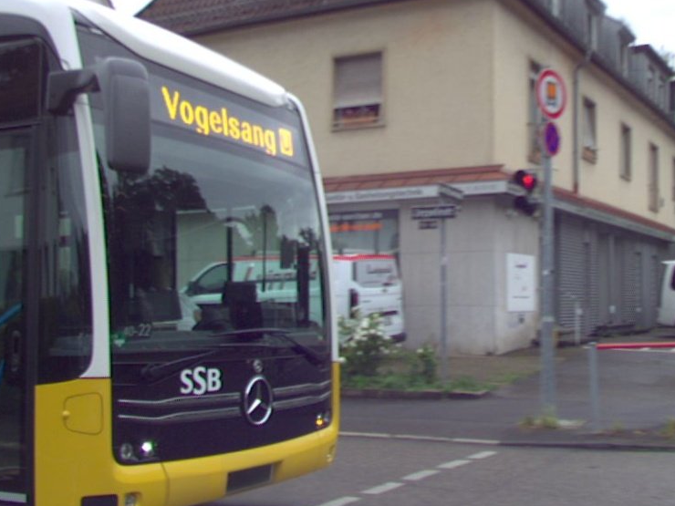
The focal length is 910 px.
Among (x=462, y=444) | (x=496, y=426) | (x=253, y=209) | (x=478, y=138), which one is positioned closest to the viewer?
(x=253, y=209)

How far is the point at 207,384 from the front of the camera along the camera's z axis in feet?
18.4

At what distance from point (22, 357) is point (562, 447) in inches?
256

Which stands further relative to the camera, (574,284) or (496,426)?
(574,284)

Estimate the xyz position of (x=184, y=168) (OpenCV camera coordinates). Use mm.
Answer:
(-965, -519, 5916)

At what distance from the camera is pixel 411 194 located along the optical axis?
17.8 m

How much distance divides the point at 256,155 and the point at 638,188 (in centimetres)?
2305

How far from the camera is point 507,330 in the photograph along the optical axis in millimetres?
17764

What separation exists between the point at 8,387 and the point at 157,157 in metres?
1.68

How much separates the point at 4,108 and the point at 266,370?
2.44 metres

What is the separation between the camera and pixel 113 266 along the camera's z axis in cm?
700

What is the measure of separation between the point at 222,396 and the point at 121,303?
1536 millimetres

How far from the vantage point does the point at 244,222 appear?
6980mm

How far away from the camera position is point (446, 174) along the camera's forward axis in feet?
58.7

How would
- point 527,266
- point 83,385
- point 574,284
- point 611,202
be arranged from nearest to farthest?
point 83,385
point 527,266
point 574,284
point 611,202

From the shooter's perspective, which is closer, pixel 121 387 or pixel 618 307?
pixel 121 387

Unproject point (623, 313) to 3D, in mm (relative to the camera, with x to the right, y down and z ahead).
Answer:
(8191, 1664, 25425)

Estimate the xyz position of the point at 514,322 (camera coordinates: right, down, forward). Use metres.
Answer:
(3.58, 1.36, 18.07)

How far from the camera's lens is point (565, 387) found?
13.7m

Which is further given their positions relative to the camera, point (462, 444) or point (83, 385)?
point (462, 444)

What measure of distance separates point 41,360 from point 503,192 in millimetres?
13057

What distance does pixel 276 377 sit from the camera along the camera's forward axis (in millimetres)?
6457

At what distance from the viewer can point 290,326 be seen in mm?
6606
